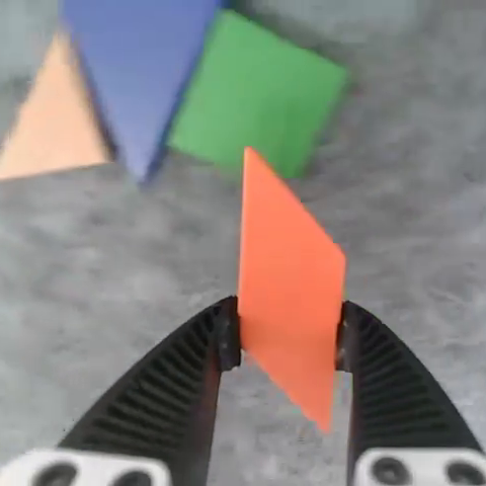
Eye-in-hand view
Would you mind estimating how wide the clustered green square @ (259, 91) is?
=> 3.7 centimetres.
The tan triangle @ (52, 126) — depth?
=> 12.9 centimetres.
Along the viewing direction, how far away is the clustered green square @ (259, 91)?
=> 12.4 centimetres.
